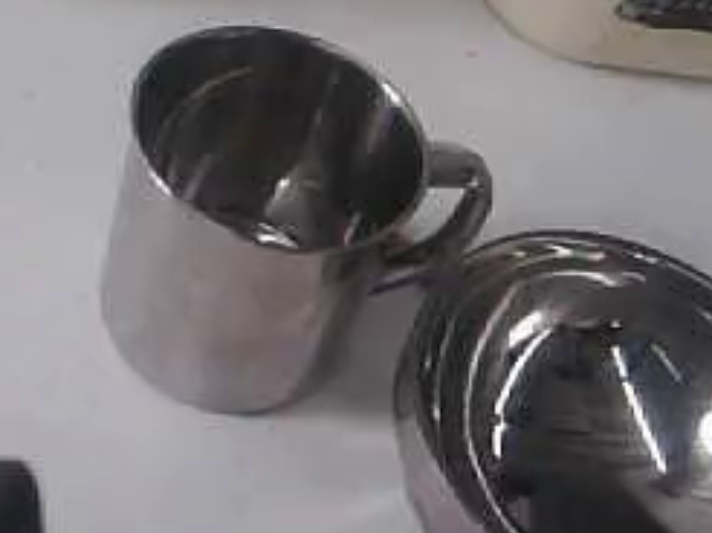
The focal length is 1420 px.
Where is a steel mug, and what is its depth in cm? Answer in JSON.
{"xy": [285, 166], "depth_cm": 41.6}
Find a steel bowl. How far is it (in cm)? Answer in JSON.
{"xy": [574, 354], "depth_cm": 40.2}
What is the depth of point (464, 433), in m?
0.377
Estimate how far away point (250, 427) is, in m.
0.406
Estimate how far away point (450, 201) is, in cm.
48.8
